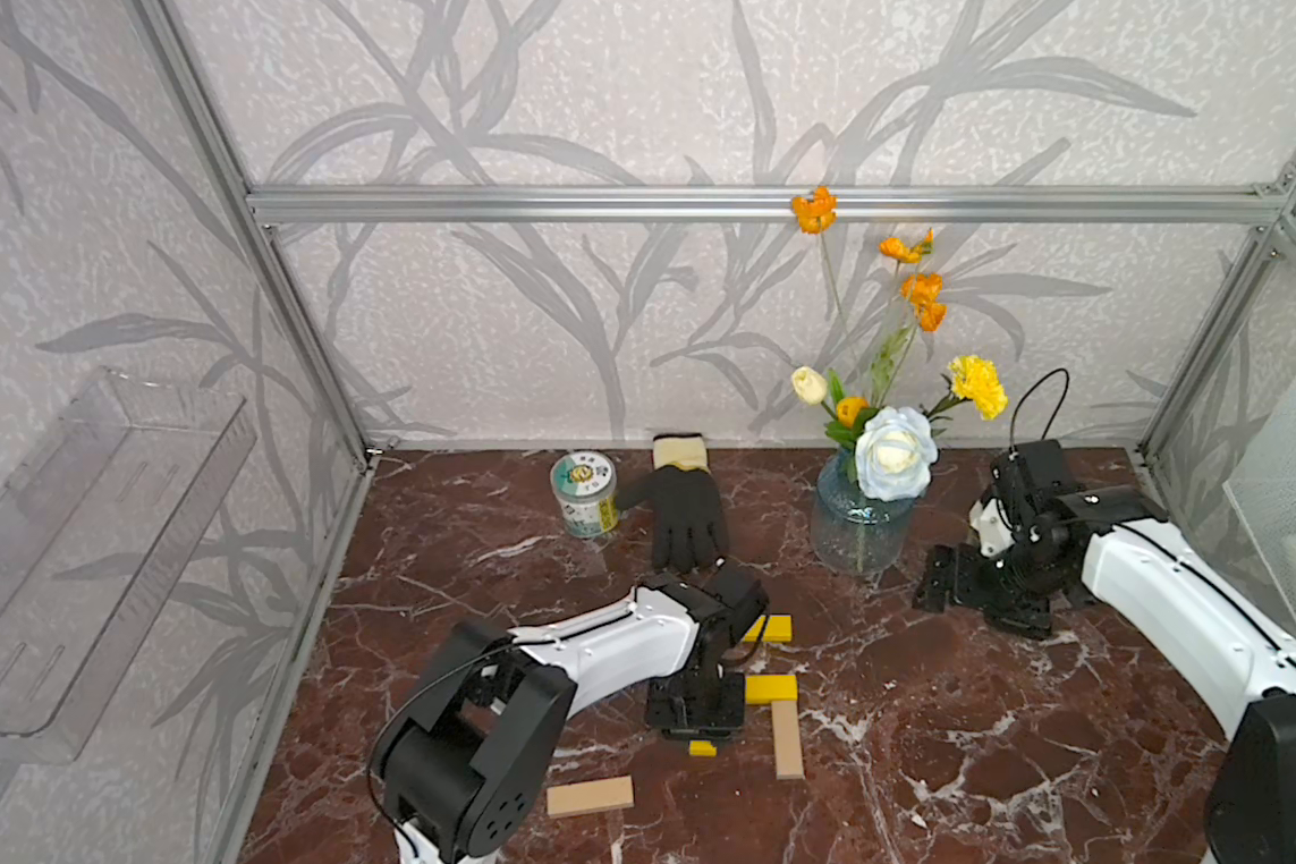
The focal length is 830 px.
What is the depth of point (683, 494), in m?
1.161
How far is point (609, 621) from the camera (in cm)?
62.5
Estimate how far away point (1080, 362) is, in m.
1.180
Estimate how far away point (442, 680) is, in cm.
51.7
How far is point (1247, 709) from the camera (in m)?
0.472
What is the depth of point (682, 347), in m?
1.148
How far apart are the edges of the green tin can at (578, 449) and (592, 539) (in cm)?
12.1
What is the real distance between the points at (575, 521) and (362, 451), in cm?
38.2
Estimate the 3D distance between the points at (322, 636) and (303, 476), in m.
0.241
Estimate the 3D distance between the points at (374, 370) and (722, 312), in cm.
49.3
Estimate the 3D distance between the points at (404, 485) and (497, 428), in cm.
15.9
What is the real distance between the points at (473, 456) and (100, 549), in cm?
51.9
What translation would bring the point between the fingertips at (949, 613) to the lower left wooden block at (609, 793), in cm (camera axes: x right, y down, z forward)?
-36.6, 19.2, -0.4
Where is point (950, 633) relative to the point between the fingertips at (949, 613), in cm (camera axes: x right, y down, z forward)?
3.9, 4.0, 13.8
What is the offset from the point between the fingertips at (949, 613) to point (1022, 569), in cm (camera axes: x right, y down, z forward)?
2.2, -5.7, -15.6
